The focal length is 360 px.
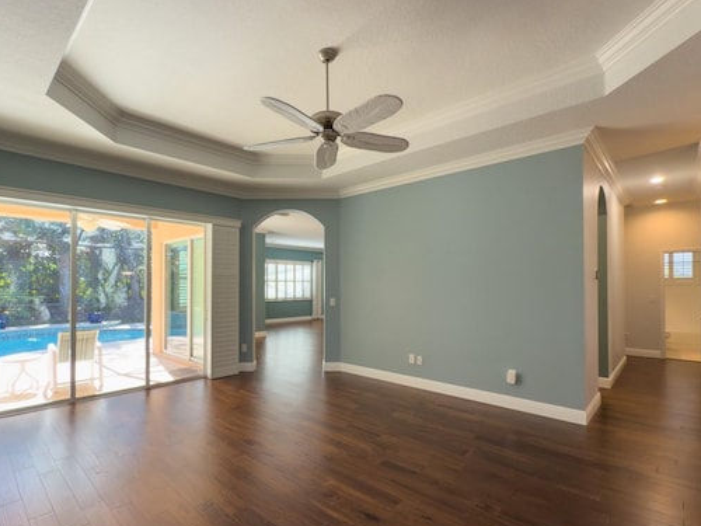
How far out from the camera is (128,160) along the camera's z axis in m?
4.18

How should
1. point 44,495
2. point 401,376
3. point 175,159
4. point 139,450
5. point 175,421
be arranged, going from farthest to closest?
point 401,376
point 175,159
point 175,421
point 139,450
point 44,495

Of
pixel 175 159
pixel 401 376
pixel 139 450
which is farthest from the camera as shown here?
pixel 401 376

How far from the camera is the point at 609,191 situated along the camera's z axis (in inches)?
213

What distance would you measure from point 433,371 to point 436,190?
91.9 inches

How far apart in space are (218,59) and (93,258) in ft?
9.67

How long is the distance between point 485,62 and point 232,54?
2.00 m

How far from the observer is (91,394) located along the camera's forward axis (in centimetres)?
408

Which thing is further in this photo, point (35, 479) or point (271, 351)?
point (271, 351)

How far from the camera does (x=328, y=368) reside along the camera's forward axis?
18.7 feet

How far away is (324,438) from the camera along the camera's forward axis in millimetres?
3187

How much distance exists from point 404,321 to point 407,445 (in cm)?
209

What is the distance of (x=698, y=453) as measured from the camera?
3.15m

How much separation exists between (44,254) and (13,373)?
1.38 metres

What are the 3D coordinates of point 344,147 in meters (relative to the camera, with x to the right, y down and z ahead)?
(-0.11, -1.50, 4.84)

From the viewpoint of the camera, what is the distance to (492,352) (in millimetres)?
4265

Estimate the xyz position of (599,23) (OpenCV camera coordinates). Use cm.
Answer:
(165, -160, 264)

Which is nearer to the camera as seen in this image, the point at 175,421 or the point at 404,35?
the point at 404,35

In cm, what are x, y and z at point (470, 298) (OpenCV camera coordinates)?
(142, 44, 448)

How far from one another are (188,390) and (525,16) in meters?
5.04

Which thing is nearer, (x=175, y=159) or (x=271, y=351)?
(x=175, y=159)

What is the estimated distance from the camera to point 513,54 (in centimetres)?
296

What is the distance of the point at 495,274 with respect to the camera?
431 cm
